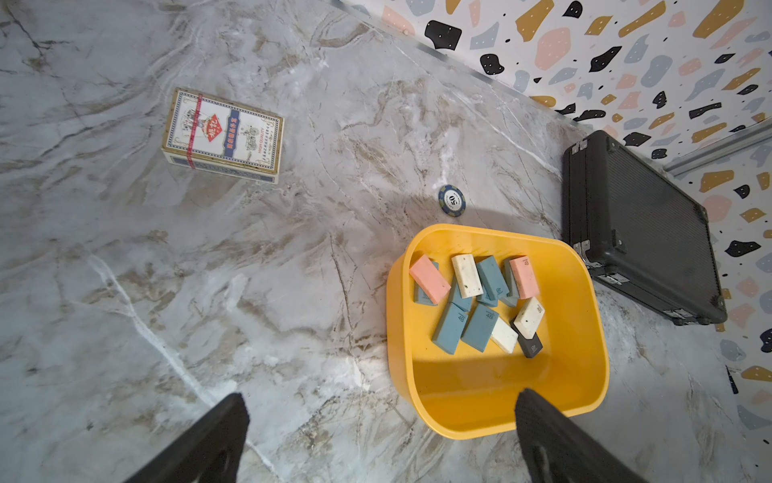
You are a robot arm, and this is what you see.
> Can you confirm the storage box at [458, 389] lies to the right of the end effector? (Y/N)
Y.
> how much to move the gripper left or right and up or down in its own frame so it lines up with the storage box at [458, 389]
Right 80 millimeters / down 159 millimeters.
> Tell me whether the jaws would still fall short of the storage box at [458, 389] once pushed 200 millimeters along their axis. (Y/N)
N.
